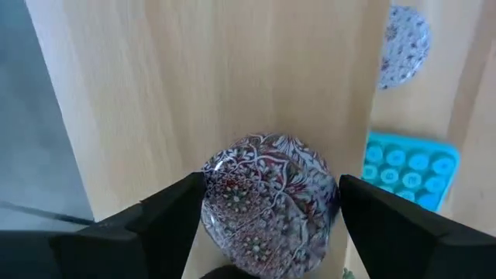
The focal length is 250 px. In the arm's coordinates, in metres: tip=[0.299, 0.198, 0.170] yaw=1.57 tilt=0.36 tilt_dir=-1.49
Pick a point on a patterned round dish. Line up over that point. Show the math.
Patterned round dish: pixel (266, 202)
Spot straight below the gripper: (273, 185)
Offset right in the picture ≈ 0.000 m
Offset up in the picture ≈ -0.001 m
Picture right, in the arm's axes = (cos(yaw), sin(yaw)) = (cos(1.57), sin(1.57)) = (0.001, 1.000)
Picture up, in the arm's axes = (-sin(yaw), cos(yaw)) = (-1.000, 0.001)
Move = offset right × picture right + offset up × picture up = 0.000 × (0.001, 1.000) + (-0.001) × (-1.000, 0.001) = (0.001, 0.000) m
Target = tip + move = (0.299, 0.198) + (0.001, 0.000) = (0.300, 0.198) m
Length of the move = √(0.001² + 0.000²) = 0.001 m
Lined up before moving (within 0.02 m)? 0.001 < 0.02, so yes
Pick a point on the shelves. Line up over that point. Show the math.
Shelves: pixel (209, 85)
Spot straight below the gripper: (273, 185)
Offset right in the picture ≈ -0.042 m
Offset up in the picture ≈ 0.037 m
Picture right, in the arm's axes = (cos(yaw), sin(yaw)) = (cos(1.57), sin(1.57)) = (0.001, 1.000)
Picture up, in the arm's axes = (-sin(yaw), cos(yaw)) = (-1.000, 0.001)
Move = offset right × picture right + offset up × picture up = -0.042 × (0.001, 1.000) + 0.037 × (-1.000, 0.001) = (-0.037, -0.042) m
Target = tip + move = (0.299, 0.198) + (-0.037, -0.042) = (0.262, 0.156) m
Length of the move = √((-0.037)² + (-0.042)²) = 0.056 m
Lined up before moving (within 0.02 m)? 0.056 ≥ 0.02, so no
